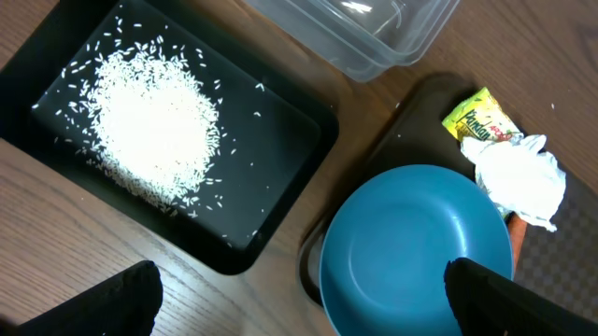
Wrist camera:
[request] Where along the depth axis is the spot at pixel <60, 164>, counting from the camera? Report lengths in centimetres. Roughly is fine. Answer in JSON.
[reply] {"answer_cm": 29}
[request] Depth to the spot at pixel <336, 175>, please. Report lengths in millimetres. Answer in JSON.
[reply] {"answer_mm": 335}
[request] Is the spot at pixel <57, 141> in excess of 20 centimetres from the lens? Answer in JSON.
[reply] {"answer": true}
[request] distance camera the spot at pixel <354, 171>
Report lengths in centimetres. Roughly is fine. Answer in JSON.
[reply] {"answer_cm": 34}
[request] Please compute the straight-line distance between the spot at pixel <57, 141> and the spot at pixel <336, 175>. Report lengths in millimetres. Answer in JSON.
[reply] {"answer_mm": 282}
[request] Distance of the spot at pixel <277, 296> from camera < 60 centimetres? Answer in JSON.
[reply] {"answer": true}
